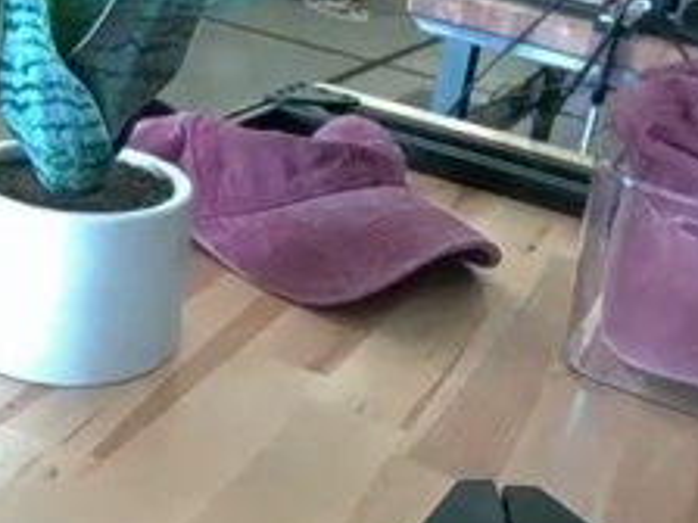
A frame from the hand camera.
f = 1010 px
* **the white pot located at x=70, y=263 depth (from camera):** 40.5 centimeters
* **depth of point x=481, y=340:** 53.0 centimeters
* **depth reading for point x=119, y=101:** 41.4 centimeters
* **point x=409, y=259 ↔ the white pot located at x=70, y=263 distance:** 19.6 centimeters
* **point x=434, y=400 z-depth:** 46.5 centimeters
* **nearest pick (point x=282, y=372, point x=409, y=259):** Point x=282, y=372
